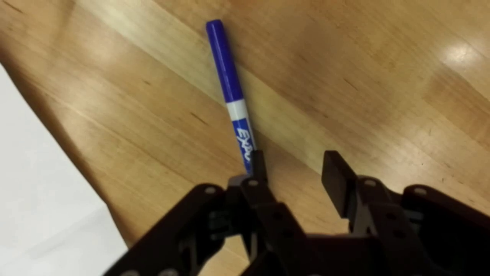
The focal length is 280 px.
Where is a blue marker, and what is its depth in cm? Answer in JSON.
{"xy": [218, 41], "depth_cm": 15.9}
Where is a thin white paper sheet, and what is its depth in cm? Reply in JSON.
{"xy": [62, 240], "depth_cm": 17.3}
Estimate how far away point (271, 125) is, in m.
0.178
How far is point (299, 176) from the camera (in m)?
0.184
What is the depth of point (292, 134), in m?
0.180
